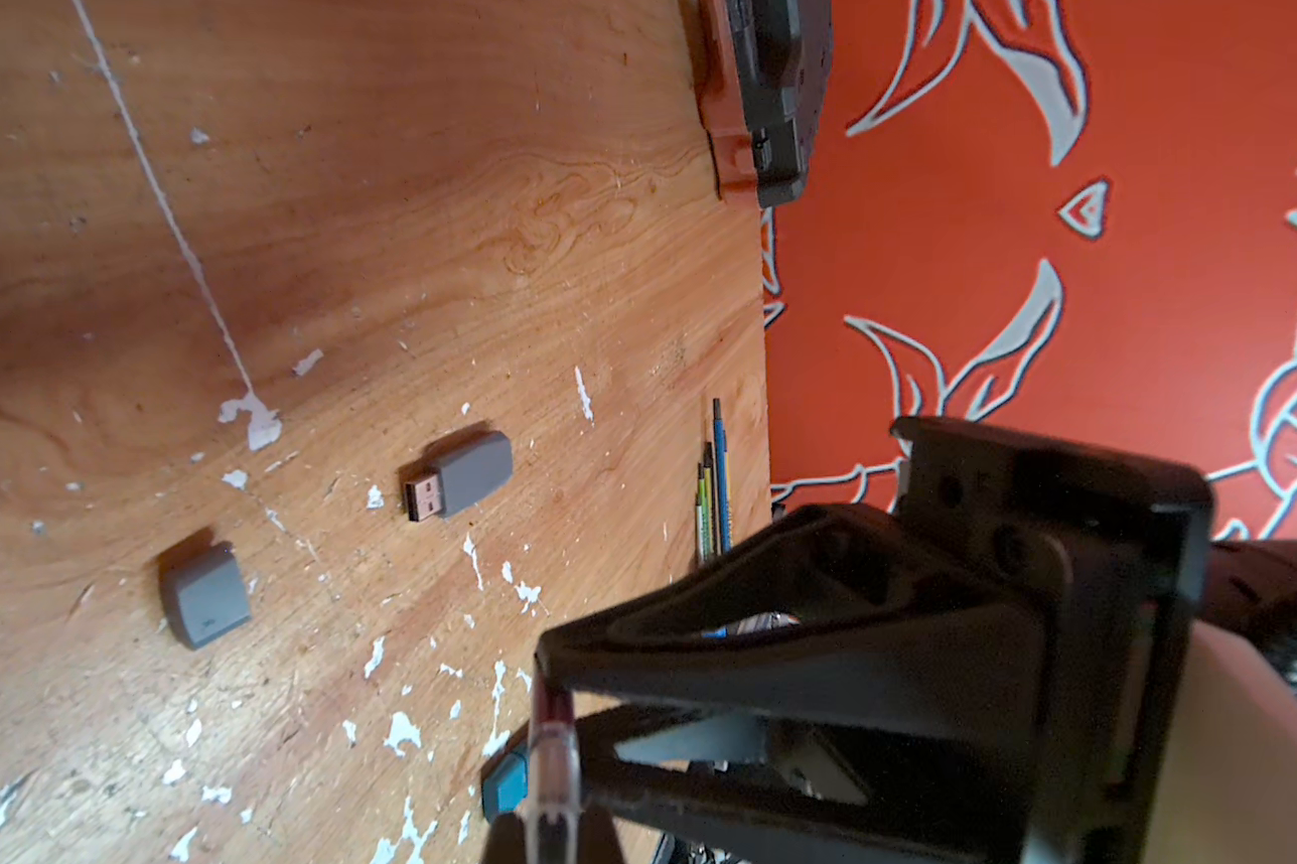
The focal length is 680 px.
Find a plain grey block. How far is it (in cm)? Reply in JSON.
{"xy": [206, 603], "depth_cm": 14.4}
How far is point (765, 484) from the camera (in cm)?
66.3
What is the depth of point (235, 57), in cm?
15.0
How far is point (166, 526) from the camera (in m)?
0.14
